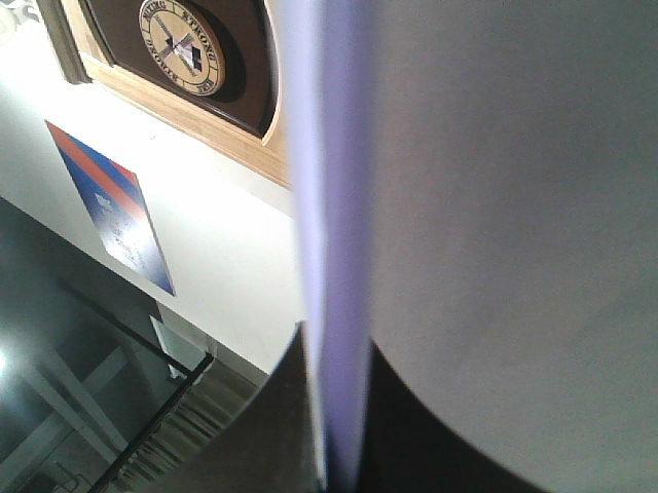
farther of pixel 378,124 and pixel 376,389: pixel 378,124
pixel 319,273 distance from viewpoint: 9.6 centimetres
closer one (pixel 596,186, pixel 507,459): pixel 596,186
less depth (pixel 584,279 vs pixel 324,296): pixel 324,296
